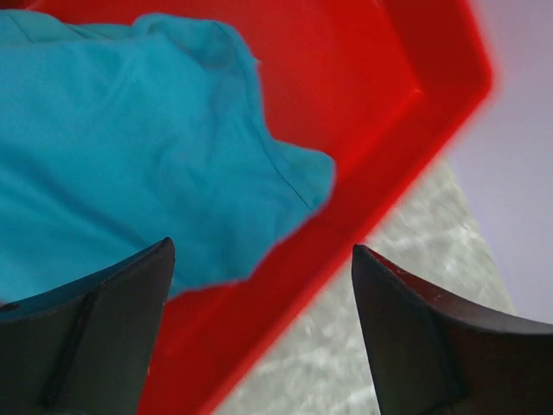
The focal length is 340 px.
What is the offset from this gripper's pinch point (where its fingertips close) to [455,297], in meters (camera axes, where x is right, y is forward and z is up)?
(0.054, -0.061, -0.006)

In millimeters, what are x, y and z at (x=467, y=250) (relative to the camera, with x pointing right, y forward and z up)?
(270, 470, -57)

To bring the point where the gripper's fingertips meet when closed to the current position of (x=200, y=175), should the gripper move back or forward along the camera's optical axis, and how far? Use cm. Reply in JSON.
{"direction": "forward", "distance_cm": 11.0}

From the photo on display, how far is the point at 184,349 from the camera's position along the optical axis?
0.938ft

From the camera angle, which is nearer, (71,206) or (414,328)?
(414,328)

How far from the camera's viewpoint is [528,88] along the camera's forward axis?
12.08 inches

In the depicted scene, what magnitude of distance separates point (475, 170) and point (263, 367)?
0.340m

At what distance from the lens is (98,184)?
0.709ft

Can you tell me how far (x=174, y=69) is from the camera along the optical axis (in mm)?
209

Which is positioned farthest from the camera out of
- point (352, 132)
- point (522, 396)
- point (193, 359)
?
point (352, 132)

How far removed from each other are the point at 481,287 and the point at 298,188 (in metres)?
0.371

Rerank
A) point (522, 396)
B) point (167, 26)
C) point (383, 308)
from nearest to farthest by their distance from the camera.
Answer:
point (522, 396)
point (383, 308)
point (167, 26)

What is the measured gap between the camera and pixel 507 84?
0.317 m

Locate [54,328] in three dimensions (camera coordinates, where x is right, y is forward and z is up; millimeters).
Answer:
(-46, 70, -25)

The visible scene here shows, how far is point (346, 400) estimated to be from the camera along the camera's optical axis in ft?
1.336

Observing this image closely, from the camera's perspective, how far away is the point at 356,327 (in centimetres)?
39.6

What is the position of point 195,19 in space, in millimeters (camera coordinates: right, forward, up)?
(-60, 253, 143)

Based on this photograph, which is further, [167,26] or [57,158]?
[167,26]

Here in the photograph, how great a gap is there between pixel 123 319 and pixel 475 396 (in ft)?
0.299

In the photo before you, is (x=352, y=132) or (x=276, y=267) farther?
(x=352, y=132)

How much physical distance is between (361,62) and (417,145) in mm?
100

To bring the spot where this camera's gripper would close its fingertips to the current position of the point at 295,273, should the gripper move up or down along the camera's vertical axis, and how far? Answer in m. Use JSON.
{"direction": "down", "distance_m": 0.036}

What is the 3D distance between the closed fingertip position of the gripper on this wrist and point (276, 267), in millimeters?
155

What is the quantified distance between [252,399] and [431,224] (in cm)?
29.5

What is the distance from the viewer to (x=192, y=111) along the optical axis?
0.227m

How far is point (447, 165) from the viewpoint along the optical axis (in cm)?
42.5

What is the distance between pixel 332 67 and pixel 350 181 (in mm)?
111
